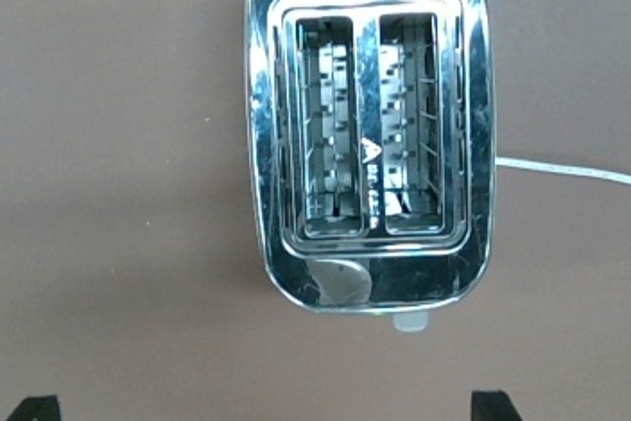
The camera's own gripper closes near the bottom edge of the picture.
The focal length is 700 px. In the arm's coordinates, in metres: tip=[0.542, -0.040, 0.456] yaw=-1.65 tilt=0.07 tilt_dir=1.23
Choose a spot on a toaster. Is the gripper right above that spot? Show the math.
Toaster: pixel (370, 119)
Spot straight below the gripper: (322, 195)
Error right in the picture ≈ 0.033 m
Error up in the picture ≈ 0.054 m
Picture right, in the arm's axes = (cos(yaw), sin(yaw)) = (cos(-1.65), sin(-1.65)) = (-0.079, -0.997)
Picture up, in the arm's axes = (-sin(yaw), cos(yaw)) = (0.997, -0.079)
Move = error right × picture right + error up × picture up = 0.033 × (-0.079, -0.997) + 0.054 × (0.997, -0.079) = (0.051, -0.037) m
New position = tip + move = (0.542, -0.040) + (0.051, -0.037) = (0.593, -0.077) m
Length of the move = √(0.051² + (-0.037)²) = 0.063 m
Lined up (within 0.02 m)? 0.063 ≥ 0.02, so no
